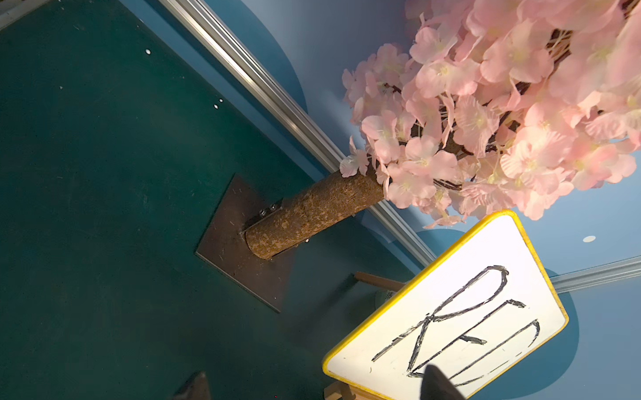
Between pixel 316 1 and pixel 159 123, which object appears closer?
pixel 159 123

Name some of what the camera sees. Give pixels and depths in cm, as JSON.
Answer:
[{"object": "whiteboard", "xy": [446, 312], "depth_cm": 36.8}, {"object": "tree", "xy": [308, 213], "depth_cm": 34.0}]

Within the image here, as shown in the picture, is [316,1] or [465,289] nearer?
[465,289]

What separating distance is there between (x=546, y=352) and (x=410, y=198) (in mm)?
856

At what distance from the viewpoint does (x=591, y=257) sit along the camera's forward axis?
0.756 meters

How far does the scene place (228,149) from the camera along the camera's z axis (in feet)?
1.447

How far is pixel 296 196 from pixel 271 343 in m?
0.179

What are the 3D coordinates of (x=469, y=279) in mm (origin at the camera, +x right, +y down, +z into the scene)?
(173, 87, 348)

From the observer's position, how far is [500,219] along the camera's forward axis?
12.23 inches

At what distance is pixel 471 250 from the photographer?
1.056 feet

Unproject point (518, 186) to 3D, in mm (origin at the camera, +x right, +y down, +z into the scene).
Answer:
(138, -9, 210)

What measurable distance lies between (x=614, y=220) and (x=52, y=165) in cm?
97.6

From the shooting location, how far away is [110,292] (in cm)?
26.1

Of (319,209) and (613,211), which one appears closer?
(319,209)

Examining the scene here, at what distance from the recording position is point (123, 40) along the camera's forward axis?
36.9 cm

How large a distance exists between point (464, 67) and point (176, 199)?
0.312 m

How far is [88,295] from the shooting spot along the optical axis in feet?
0.812

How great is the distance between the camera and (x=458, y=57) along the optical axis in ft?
0.656
